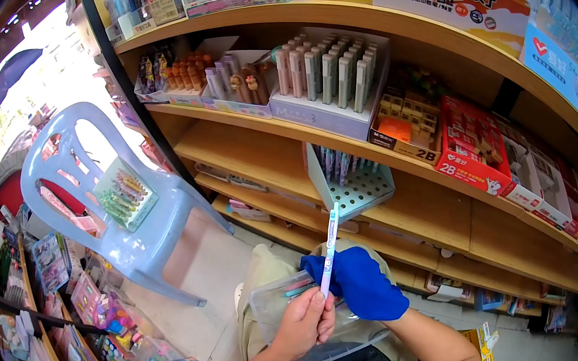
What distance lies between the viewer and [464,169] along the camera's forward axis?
0.241m

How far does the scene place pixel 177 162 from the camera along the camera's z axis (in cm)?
81.2

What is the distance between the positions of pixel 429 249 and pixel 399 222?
24.6 cm

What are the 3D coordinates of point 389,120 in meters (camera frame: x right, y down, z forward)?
(0.151, -0.091, 0.303)

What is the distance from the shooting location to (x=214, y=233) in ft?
3.464

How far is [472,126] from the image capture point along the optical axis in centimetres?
26.0

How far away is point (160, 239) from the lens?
56.1cm

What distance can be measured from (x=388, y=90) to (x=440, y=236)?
1.094 feet

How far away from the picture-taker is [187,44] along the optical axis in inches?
18.07

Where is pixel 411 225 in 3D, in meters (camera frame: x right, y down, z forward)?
(0.271, 0.098, 0.434)

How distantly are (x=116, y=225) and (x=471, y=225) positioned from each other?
1131mm

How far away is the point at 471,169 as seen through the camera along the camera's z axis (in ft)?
0.769

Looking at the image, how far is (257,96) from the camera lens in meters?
0.368

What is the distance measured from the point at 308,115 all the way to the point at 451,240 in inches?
16.41

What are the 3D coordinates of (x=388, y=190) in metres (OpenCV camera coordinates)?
(0.213, 0.020, 0.444)

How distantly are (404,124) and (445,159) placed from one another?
0.273 feet

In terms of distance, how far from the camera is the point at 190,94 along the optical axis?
0.424m
